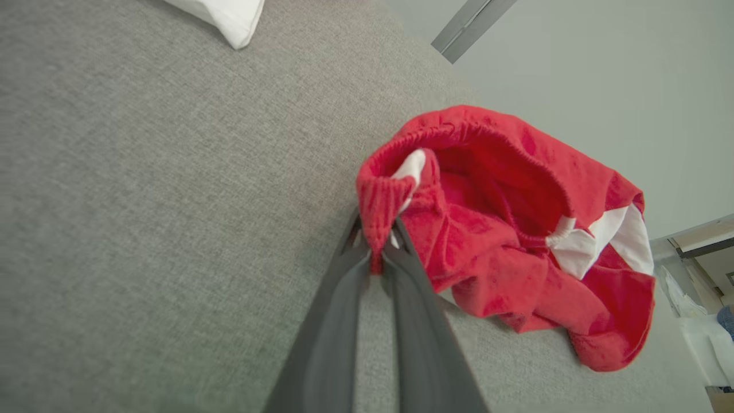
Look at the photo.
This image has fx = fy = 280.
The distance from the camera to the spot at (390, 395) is 123 millimeters.
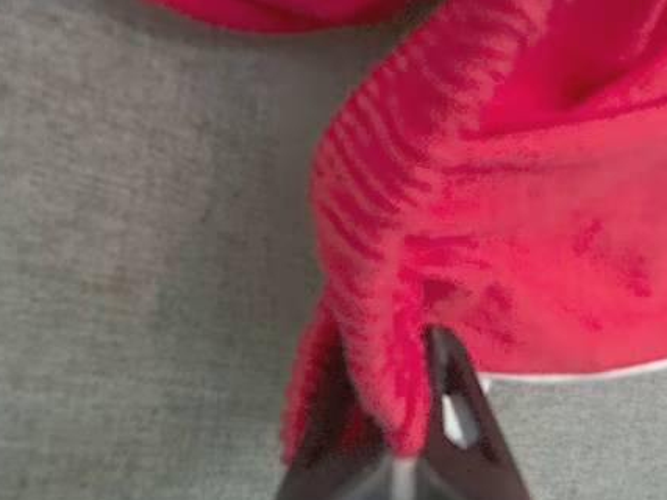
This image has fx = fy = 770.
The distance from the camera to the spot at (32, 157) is 98 millimeters.
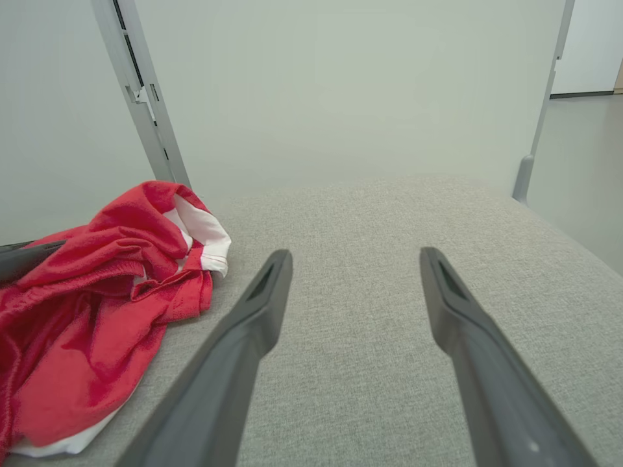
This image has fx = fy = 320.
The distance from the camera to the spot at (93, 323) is 259 millimeters.
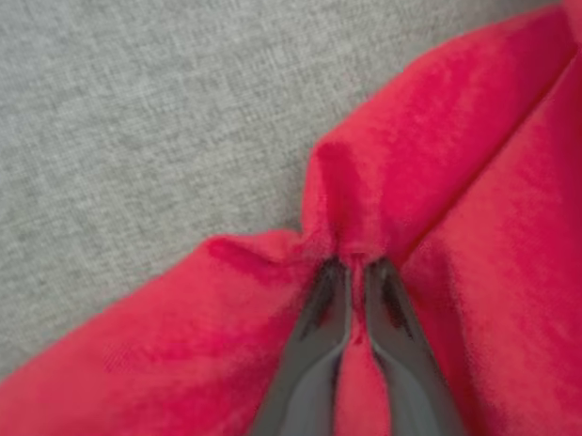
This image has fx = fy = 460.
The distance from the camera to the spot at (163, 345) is 83 millimeters.
